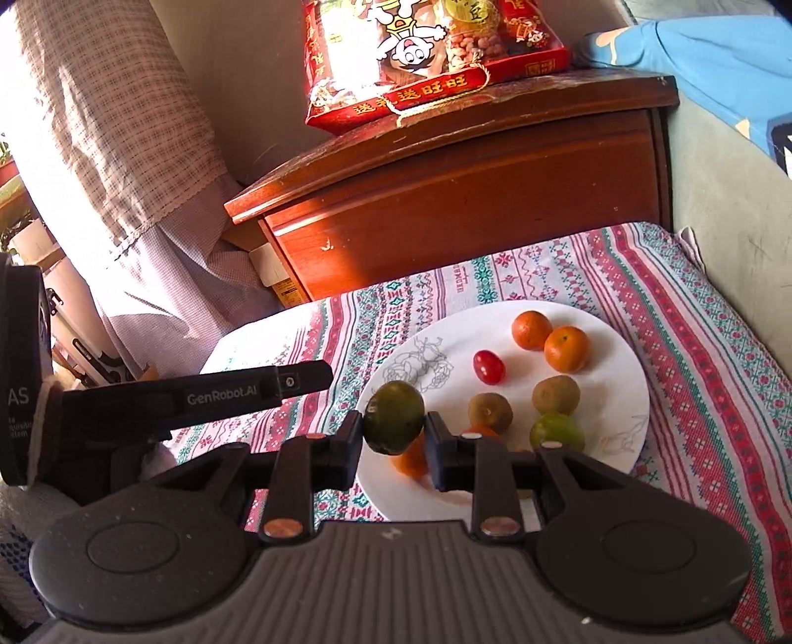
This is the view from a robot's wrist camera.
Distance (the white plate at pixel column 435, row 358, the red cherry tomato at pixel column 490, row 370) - 57 mm
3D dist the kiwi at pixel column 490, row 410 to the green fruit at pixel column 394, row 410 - 95 mm
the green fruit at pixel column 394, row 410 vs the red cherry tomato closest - the green fruit
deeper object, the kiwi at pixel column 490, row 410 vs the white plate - the white plate
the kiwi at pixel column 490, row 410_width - 29 mm
